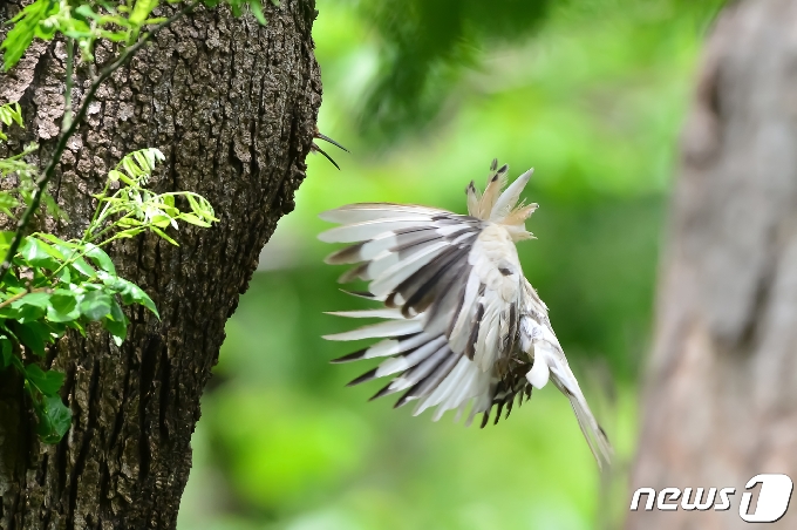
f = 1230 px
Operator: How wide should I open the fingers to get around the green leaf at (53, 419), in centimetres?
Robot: Approx. 2.6 centimetres.
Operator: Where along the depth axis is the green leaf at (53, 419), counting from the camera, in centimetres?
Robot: Approx. 102.0 centimetres.
